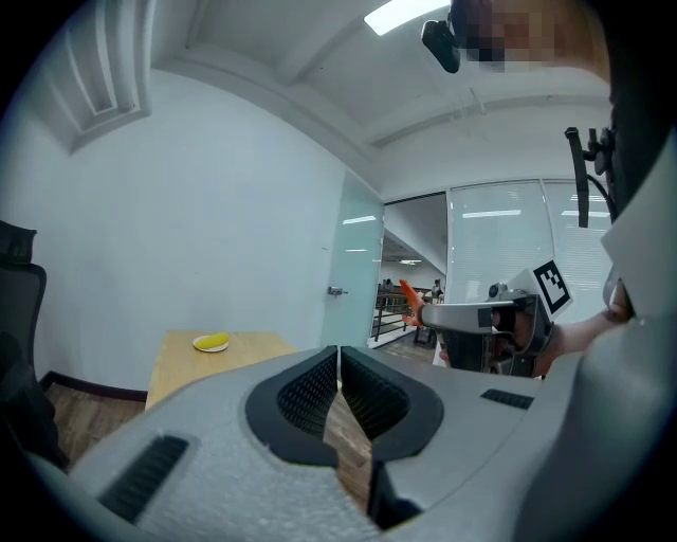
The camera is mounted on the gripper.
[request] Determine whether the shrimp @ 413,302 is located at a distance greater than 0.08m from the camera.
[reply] yes
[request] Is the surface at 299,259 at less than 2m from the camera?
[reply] yes
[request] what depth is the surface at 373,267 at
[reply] 1.99m
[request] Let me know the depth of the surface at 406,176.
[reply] 2.00m
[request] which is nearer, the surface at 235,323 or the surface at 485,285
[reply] the surface at 235,323
